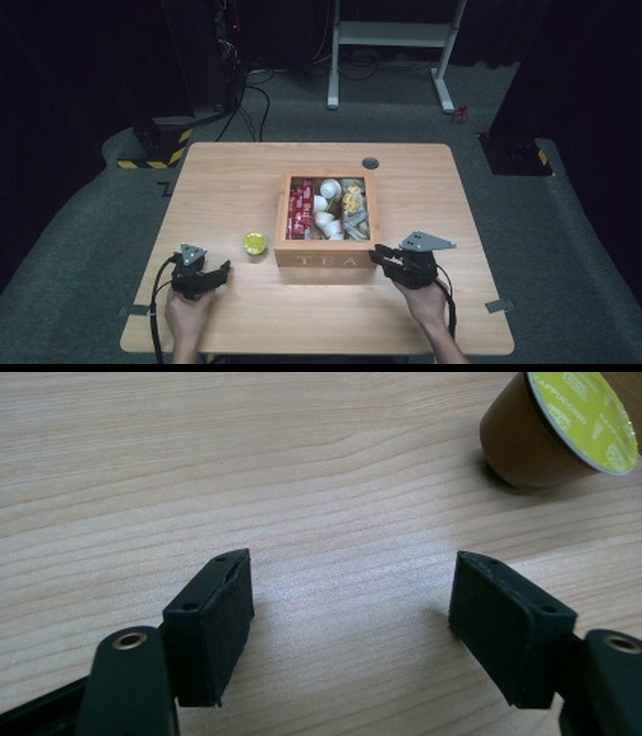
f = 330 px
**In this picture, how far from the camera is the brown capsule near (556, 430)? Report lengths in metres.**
0.105 m

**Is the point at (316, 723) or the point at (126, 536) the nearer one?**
the point at (316, 723)

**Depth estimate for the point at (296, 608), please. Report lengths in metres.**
0.111 m

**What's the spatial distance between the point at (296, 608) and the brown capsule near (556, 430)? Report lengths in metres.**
0.103 m

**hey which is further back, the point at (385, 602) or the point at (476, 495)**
the point at (476, 495)

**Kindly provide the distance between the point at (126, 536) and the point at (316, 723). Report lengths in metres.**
0.096 m

